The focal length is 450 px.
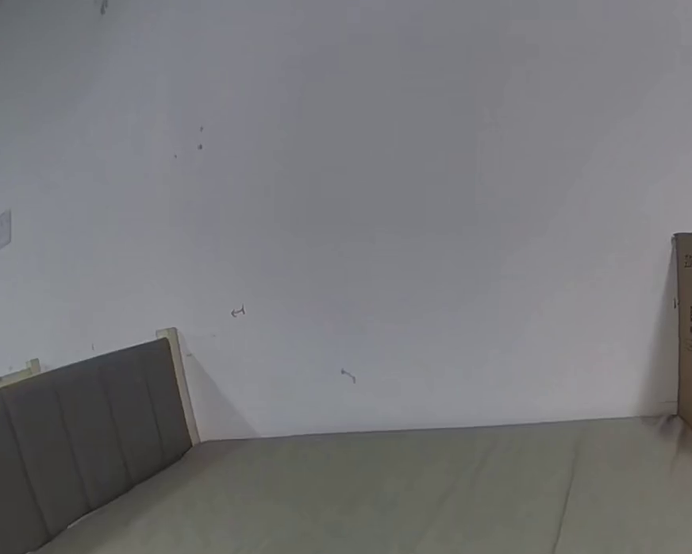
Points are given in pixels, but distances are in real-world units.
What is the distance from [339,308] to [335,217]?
254 mm

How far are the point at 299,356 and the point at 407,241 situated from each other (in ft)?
1.482

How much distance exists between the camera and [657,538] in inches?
17.84

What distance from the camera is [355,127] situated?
1262mm

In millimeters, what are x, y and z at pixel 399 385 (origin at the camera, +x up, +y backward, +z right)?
(-297, -1217, 144)

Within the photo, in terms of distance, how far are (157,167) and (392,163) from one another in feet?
2.669

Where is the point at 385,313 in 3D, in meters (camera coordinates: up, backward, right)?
(-0.097, -1.230, 0.106)

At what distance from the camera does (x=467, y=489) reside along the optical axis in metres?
0.753

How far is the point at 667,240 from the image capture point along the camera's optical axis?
3.211ft

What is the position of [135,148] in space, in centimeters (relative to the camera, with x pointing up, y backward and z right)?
(48.8, -153.1, -76.2)

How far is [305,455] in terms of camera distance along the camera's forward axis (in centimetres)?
110.7

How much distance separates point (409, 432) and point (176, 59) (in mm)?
1472

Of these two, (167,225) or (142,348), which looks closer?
(142,348)

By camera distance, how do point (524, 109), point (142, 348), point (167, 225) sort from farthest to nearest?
1. point (167, 225)
2. point (142, 348)
3. point (524, 109)

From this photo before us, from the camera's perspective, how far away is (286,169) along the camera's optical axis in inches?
52.33

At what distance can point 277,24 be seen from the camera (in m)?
1.354

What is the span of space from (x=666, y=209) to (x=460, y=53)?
27.42 inches

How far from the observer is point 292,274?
1323 millimetres

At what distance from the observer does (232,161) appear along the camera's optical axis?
1.393m

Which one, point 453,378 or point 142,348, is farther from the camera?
point 142,348

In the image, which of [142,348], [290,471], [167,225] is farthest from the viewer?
[167,225]

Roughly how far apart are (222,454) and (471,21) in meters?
1.406
